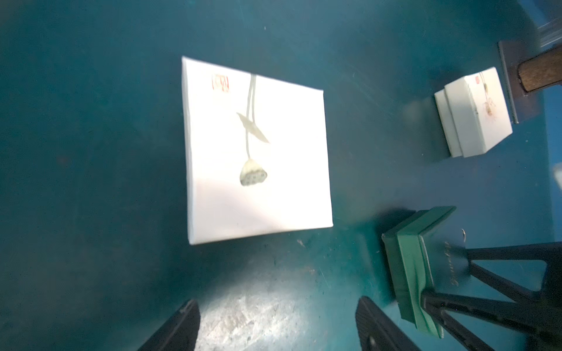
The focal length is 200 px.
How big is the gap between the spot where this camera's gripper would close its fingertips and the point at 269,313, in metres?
0.062

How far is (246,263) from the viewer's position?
14.0cm

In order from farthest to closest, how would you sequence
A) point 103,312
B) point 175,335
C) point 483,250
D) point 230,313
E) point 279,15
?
1. point 483,250
2. point 279,15
3. point 230,313
4. point 103,312
5. point 175,335

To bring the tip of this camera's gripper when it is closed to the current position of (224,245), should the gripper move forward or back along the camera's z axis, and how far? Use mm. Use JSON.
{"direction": "forward", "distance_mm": 39}

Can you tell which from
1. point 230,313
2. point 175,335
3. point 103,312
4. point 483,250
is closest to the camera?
point 175,335

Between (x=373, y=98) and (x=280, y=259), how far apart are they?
0.178m

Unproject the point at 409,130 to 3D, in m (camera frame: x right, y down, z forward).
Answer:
(0.151, -0.059, 0.227)

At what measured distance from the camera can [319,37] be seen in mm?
181

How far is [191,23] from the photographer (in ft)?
0.445

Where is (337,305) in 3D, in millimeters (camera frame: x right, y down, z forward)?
(50, 97, 170)

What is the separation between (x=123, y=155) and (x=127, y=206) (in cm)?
2.8

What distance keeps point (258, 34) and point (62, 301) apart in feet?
0.659

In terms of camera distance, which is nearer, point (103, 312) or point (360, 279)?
point (103, 312)

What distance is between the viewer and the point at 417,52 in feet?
0.801

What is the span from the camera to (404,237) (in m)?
0.169

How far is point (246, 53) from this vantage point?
151 mm

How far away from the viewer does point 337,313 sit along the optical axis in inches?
6.66

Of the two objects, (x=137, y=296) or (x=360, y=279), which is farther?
(x=360, y=279)

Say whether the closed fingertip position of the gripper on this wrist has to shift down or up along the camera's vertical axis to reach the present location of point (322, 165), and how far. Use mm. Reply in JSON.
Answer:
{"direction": "up", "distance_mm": 62}

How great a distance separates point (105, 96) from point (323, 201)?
0.467ft

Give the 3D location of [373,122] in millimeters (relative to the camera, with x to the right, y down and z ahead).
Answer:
(98, -61, 203)

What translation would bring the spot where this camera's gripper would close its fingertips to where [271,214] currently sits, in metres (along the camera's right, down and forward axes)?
(-0.004, -0.034, 0.019)

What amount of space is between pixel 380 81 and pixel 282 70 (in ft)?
0.388

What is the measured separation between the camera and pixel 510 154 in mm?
337

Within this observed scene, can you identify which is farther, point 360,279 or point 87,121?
point 360,279

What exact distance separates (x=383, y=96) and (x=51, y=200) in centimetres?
27.4

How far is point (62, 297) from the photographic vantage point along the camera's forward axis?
10.0 cm
